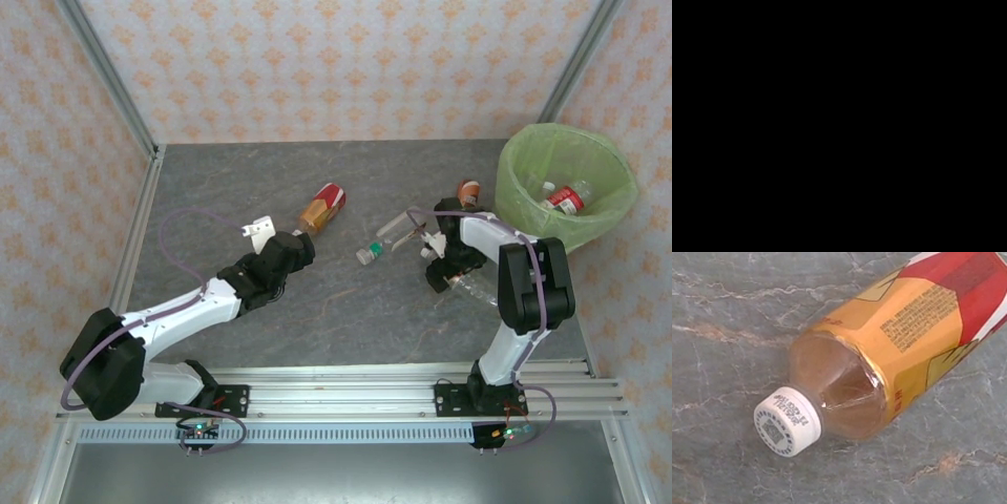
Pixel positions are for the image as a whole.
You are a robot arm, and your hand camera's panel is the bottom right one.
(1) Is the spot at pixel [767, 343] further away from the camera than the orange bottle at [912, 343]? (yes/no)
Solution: Yes
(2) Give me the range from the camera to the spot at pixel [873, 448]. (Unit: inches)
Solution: About 10.7 in
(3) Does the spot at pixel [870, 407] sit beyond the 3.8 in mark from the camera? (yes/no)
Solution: Yes
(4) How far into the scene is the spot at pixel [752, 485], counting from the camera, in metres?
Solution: About 0.227 m
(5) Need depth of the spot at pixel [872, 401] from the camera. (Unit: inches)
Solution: About 8.7 in
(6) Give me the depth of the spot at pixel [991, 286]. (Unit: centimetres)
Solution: About 28.0 cm
